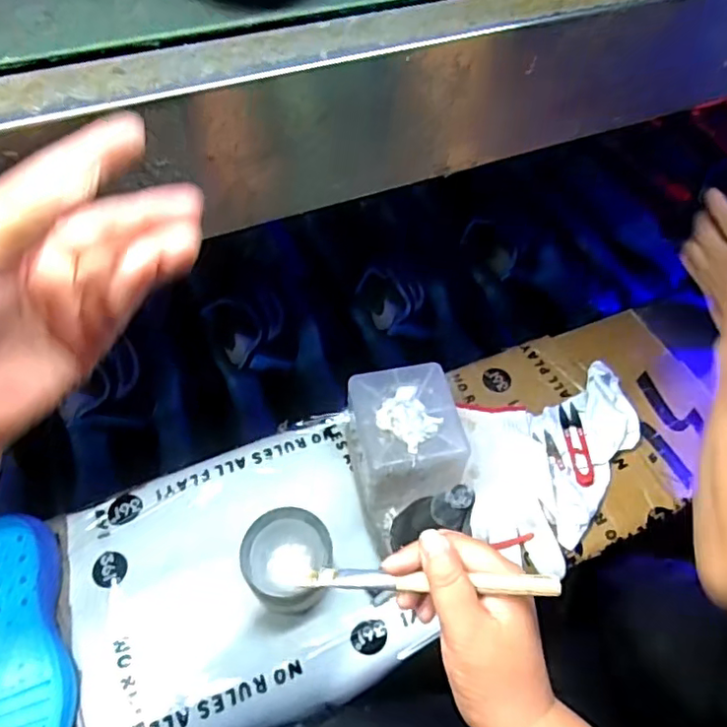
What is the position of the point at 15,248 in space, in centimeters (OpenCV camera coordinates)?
(-12.2, -4.0, 20.2)

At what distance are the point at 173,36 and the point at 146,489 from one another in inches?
17.20

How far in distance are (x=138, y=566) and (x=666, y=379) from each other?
2.079 ft

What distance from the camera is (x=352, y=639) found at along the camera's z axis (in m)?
0.525

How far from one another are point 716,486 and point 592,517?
0.120 metres

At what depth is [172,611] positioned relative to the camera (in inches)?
21.24

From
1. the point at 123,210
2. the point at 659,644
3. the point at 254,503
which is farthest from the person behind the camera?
the point at 659,644

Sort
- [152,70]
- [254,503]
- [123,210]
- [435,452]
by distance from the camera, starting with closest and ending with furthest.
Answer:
[123,210] < [152,70] < [435,452] < [254,503]

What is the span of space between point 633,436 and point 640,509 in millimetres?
78

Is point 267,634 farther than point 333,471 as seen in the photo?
No

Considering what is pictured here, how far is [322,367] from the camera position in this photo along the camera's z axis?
2.535ft

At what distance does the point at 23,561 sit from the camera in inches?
21.38

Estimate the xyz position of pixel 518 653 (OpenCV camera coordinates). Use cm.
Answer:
(8.4, 15.7, 31.2)

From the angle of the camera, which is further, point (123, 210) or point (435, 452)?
point (435, 452)

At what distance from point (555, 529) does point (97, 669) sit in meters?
0.443

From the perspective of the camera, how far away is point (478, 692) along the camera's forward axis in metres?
0.308

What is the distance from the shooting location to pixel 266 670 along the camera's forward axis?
1.667 ft

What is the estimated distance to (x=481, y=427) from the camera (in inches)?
25.15

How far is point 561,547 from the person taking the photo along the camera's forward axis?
575 mm

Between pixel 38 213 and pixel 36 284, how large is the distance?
0.048 meters

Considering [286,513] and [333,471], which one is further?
[333,471]

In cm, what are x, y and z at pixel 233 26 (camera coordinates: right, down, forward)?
(-7.2, -18.8, 32.2)

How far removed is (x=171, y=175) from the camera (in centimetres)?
30.9
